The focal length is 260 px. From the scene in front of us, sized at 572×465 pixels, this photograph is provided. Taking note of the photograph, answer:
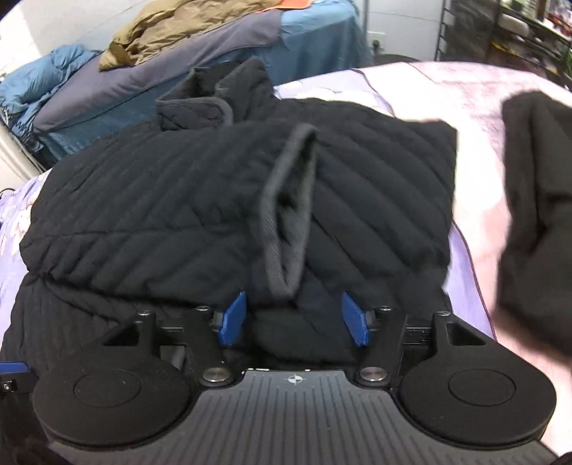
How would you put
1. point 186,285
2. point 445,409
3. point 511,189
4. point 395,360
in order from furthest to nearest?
1. point 511,189
2. point 186,285
3. point 395,360
4. point 445,409

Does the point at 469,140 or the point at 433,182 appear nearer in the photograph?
the point at 433,182

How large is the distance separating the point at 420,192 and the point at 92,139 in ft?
4.121

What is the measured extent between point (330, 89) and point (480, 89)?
248 mm

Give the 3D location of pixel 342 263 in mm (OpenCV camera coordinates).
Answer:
(28, 20, 165)

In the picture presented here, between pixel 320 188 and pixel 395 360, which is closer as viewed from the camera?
pixel 395 360

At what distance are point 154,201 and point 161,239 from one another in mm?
32

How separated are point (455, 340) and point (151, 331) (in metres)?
0.103

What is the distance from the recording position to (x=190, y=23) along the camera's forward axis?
0.525 m

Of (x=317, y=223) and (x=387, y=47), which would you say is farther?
(x=387, y=47)

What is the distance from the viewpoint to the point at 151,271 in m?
0.161

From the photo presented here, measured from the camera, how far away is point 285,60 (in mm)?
579

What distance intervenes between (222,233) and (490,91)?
0.440 meters

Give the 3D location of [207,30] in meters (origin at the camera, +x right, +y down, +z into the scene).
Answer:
(-0.244, -0.540, 0.533)

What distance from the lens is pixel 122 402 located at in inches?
1.50

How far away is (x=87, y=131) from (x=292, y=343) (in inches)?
47.88

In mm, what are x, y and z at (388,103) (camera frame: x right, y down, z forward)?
(122, -171, 313)

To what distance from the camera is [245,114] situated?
27.4cm

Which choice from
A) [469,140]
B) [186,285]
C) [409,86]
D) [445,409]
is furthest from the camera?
[409,86]

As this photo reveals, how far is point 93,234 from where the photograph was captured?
0.567 feet

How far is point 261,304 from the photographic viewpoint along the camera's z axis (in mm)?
155

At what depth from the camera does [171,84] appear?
0.639 m

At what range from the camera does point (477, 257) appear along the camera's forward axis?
0.185 m
